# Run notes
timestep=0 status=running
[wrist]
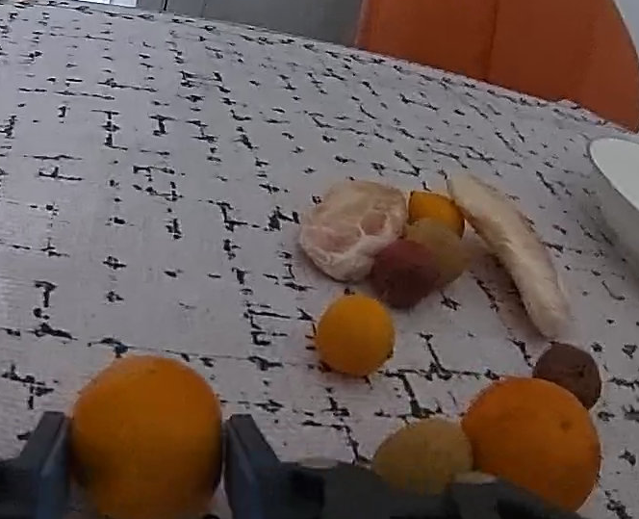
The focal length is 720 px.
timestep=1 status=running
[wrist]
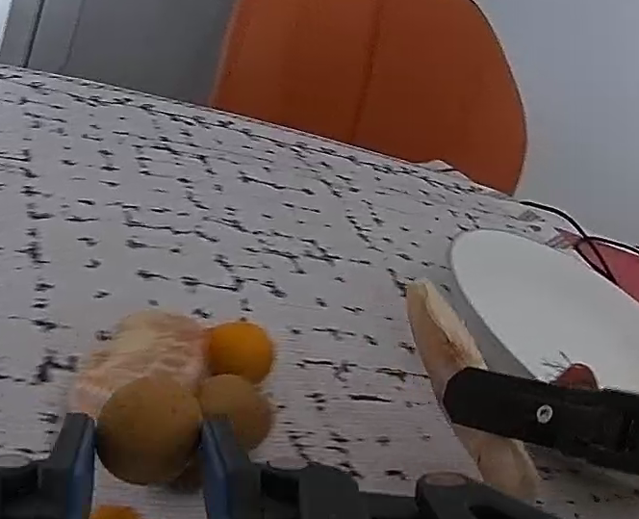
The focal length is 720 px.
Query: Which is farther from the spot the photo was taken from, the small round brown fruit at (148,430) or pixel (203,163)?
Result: pixel (203,163)
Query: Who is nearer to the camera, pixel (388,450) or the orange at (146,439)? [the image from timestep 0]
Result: orange at (146,439)
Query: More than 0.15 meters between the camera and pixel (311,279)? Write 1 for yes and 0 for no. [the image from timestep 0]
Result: 1
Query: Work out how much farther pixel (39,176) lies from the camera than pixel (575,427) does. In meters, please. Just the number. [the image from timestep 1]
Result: 0.16
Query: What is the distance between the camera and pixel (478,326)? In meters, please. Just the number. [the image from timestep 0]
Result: 0.27
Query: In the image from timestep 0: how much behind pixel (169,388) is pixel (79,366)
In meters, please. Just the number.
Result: 0.05
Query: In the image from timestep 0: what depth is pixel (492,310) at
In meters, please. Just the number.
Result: 0.29
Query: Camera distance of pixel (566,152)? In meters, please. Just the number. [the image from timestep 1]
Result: 1.24
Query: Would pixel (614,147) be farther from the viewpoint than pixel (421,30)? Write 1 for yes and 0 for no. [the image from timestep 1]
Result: 1
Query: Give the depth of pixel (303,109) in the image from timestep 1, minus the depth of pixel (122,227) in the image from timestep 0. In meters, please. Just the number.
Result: 0.55
